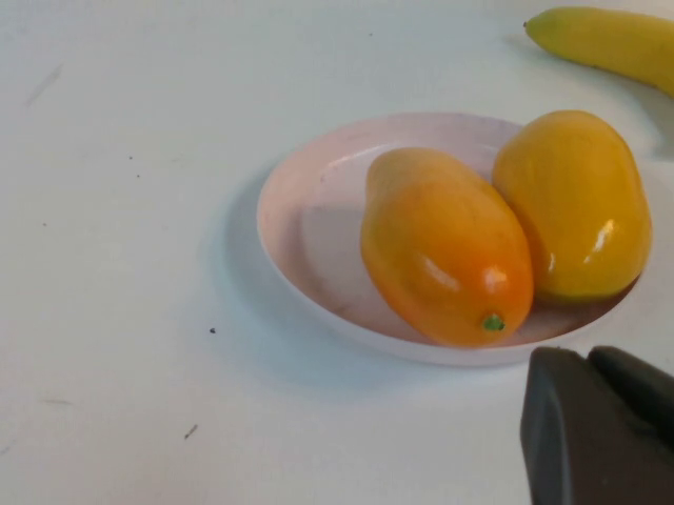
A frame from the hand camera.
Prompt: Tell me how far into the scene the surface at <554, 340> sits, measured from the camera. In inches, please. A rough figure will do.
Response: 10 inches

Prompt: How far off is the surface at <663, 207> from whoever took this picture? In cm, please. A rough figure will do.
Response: 35 centimeters

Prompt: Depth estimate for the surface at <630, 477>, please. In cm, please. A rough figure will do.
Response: 7 centimeters

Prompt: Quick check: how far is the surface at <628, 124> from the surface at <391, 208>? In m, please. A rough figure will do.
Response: 0.24 meters

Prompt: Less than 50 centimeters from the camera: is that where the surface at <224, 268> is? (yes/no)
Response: yes

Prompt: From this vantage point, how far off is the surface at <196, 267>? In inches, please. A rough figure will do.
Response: 12 inches

